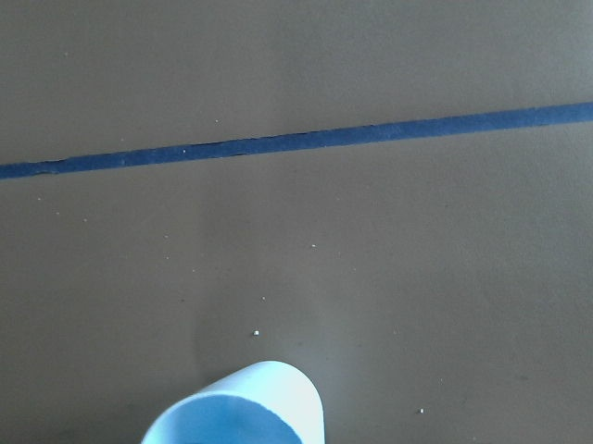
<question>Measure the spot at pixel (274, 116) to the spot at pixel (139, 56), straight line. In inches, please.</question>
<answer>3.8 in</answer>
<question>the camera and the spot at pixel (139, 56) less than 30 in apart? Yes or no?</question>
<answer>Yes</answer>
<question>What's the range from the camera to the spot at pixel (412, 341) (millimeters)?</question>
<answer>238 mm</answer>
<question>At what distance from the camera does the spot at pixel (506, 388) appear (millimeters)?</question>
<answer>229 mm</answer>
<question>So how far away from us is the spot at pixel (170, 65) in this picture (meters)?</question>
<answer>0.267 m</answer>
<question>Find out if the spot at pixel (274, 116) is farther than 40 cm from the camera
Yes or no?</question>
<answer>No</answer>
